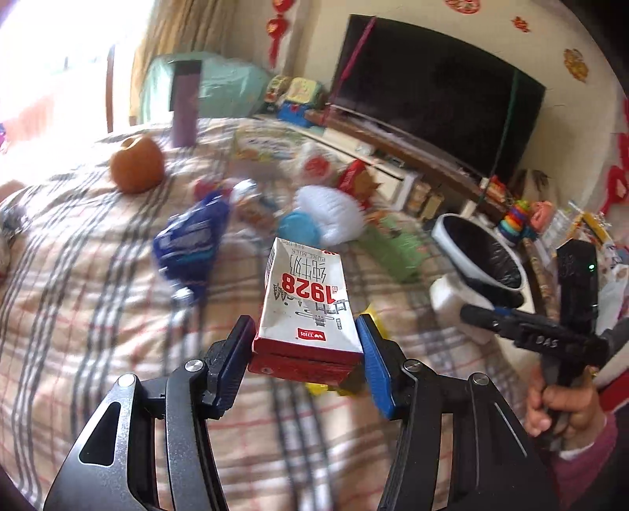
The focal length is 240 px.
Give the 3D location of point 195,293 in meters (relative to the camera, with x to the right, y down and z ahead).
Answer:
(-0.084, 0.027, 0.176)

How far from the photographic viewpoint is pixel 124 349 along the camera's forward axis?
0.140m

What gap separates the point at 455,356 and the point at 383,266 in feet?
0.434

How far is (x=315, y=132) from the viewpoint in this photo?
1367 millimetres

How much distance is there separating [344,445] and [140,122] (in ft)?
7.922

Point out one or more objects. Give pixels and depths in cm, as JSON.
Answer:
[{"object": "plaid bed cover", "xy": [98, 315], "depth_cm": 15.1}, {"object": "orange fruit", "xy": [137, 165], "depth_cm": 26.1}, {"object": "blue bag", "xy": [189, 244], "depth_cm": 17.4}, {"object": "TV", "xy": [433, 87], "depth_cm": 92.8}, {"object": "purple flask", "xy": [185, 102], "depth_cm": 36.6}]

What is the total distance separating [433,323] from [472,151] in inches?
48.75

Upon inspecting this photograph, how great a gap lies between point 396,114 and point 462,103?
40.7 centimetres

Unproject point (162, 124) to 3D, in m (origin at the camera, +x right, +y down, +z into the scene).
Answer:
(-0.383, -0.369, 0.511)

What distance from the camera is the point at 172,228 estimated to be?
17.5 cm

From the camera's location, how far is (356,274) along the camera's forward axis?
9.99 inches

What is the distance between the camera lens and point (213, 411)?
62 millimetres

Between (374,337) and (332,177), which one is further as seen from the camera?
(332,177)

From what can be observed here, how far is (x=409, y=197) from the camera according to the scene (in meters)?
1.180

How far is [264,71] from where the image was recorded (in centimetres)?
148.3

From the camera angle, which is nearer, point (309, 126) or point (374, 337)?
point (374, 337)

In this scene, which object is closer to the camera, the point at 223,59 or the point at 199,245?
the point at 199,245

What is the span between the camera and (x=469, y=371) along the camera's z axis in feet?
0.612
